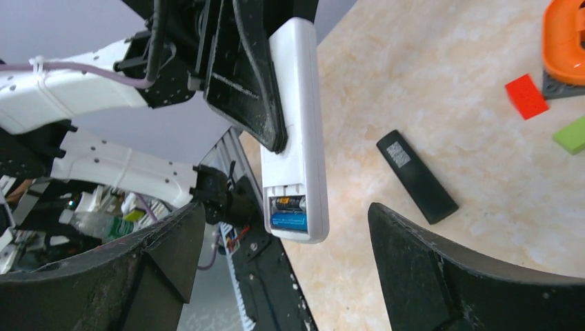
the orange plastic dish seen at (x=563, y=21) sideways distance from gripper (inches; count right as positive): 12.4
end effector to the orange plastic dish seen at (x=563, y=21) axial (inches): 10.5
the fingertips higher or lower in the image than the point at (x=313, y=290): higher
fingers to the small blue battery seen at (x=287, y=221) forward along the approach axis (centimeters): 1.1
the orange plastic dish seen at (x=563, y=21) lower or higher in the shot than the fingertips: higher
